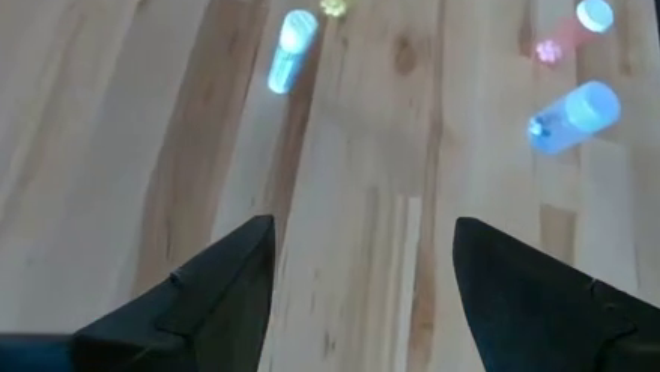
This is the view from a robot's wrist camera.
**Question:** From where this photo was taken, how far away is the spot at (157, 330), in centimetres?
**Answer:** 6.0 centimetres

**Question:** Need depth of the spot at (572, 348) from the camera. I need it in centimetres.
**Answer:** 6.7 centimetres

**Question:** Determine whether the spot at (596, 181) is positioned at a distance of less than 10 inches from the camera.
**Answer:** no

